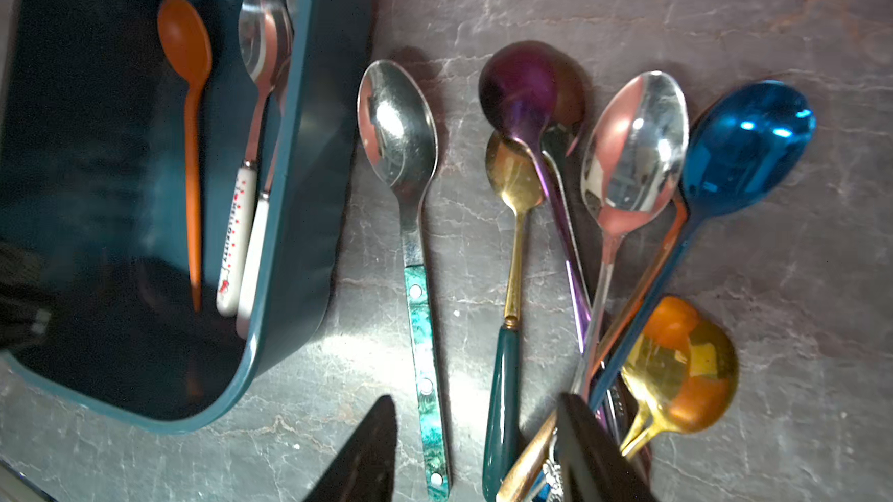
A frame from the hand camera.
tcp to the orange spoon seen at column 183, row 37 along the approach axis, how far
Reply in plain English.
About 6.5 inches, forward only.
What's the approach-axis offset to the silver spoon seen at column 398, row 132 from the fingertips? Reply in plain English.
4.4 inches or so.
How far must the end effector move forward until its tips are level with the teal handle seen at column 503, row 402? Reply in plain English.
Looks like 2.1 inches.
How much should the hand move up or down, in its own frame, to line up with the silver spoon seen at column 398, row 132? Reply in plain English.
Move 1.8 inches up.
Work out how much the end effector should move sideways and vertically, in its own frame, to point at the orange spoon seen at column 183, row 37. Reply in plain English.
Move 7.0 inches left and 3.5 inches up.
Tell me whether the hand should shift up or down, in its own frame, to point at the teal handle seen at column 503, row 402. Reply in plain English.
It's down in the gripper's frame.
